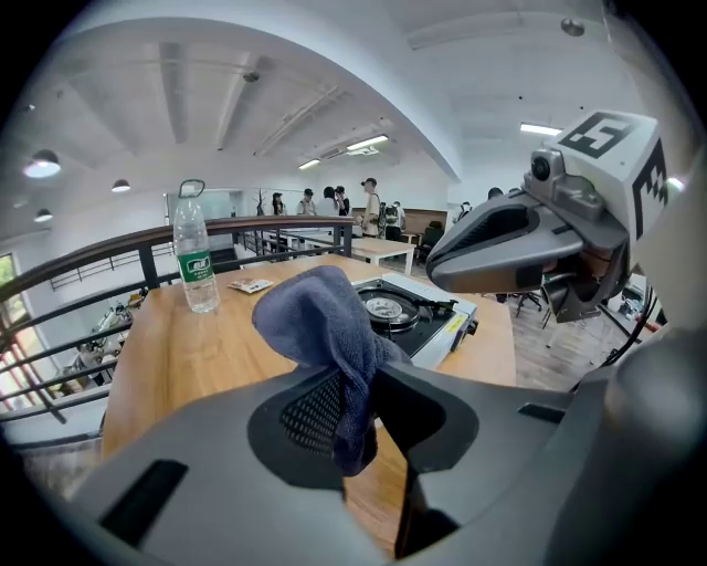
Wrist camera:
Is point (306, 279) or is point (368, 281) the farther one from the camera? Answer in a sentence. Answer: I'd go with point (368, 281).
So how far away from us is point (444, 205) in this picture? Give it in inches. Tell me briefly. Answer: 143.5 inches or so.
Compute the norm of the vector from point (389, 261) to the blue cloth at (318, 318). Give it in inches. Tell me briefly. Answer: Best guess: 153.7 inches.
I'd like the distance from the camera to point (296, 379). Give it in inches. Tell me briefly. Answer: About 3.0 inches.
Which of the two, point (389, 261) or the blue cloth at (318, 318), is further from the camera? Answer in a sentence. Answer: Point (389, 261) is more distant.
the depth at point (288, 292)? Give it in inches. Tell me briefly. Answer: 4.2 inches.
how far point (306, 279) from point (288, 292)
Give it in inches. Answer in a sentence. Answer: It comes to 0.6 inches.
